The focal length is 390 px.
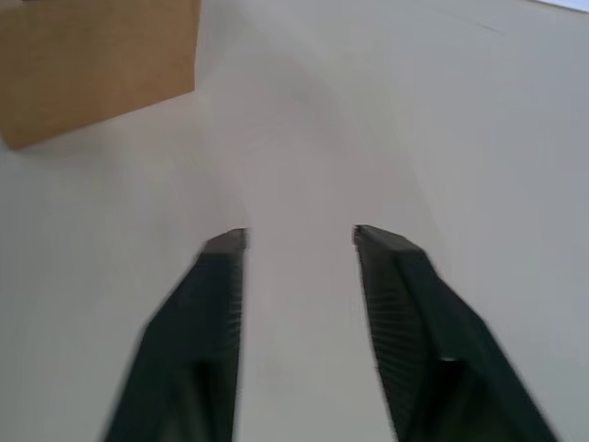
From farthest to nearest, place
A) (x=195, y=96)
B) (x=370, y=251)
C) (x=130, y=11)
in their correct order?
(x=195, y=96) → (x=130, y=11) → (x=370, y=251)

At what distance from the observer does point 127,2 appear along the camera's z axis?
151mm

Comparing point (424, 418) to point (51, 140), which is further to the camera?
point (51, 140)

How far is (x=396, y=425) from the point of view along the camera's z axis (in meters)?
0.071

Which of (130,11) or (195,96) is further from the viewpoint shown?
(195,96)

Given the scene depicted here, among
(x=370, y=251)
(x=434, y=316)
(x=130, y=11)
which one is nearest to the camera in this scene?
(x=434, y=316)

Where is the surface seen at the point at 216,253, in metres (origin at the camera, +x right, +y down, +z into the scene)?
(-0.016, 0.007, 0.077)

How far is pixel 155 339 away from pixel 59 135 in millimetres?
162

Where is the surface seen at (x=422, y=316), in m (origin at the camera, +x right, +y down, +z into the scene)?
(0.021, 0.016, 0.063)

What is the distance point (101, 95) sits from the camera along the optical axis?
0.178m

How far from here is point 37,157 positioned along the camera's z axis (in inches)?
6.86

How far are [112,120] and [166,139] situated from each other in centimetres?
3.0

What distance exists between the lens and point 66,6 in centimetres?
13.9

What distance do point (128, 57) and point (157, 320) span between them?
15.0 centimetres

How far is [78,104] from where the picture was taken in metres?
0.174

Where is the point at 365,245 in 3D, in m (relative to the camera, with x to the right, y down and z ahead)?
(0.017, 0.006, 0.090)

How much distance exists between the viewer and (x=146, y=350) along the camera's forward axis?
0.199ft

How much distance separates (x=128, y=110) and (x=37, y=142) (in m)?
0.045

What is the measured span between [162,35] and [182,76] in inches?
1.07

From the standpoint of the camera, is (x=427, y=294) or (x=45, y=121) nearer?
(x=427, y=294)

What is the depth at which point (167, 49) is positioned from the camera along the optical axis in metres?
0.181

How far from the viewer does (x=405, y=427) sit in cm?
6.8

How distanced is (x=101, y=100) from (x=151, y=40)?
0.038 meters
